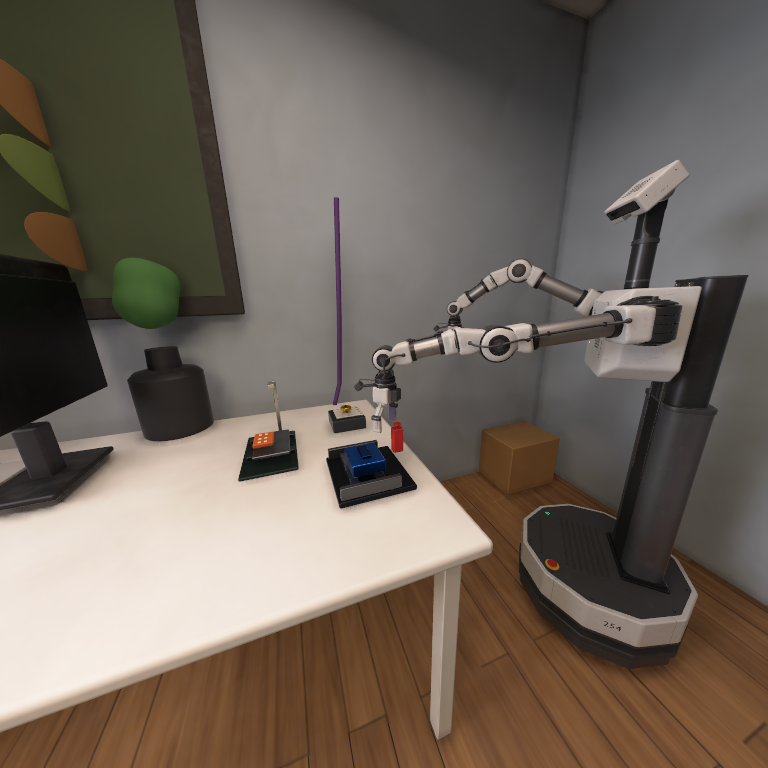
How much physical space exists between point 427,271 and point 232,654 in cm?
192.6

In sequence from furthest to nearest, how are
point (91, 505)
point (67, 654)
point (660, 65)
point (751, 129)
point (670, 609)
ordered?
point (660, 65) > point (751, 129) > point (670, 609) > point (91, 505) > point (67, 654)

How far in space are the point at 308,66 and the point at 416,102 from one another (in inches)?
19.97

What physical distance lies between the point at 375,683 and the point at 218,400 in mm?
1321

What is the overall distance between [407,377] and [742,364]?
4.756 feet

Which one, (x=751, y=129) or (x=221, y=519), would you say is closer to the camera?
(x=221, y=519)

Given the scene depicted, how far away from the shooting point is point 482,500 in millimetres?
1840

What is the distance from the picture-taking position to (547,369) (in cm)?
204.9

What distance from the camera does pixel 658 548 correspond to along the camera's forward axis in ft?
3.18

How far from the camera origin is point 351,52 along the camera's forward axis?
1.24 meters

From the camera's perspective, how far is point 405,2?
125.6cm

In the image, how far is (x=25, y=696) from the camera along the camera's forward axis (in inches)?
15.71

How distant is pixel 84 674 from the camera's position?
421 mm

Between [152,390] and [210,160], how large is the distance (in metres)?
0.93

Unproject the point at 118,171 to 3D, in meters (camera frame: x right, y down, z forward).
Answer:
(-0.981, -0.785, 1.046)

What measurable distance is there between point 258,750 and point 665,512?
1458 mm

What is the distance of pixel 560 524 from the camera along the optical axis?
129.9 cm

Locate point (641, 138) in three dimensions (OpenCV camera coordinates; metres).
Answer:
(1.262, -1.203, 1.387)

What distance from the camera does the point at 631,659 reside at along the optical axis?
942 mm

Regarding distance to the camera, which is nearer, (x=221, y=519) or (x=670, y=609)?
(x=221, y=519)

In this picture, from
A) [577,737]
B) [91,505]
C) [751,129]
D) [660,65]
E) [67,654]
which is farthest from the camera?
[660,65]

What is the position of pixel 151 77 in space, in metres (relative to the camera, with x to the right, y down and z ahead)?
(-0.831, -1.096, 1.012)

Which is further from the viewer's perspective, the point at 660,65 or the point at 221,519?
the point at 660,65
